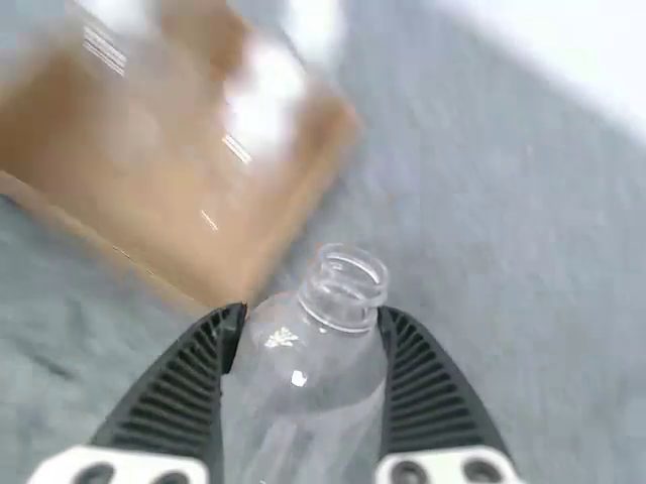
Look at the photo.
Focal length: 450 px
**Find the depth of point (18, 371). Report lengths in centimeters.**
24.6

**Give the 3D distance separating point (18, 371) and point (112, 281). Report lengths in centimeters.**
6.6

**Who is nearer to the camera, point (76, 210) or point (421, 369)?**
point (421, 369)

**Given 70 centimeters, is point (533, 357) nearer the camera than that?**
Yes

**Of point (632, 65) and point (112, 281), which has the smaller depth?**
point (112, 281)

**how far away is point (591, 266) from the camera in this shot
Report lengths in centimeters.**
39.0

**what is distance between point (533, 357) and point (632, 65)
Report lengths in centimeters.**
30.9

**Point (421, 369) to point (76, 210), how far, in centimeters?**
26.2

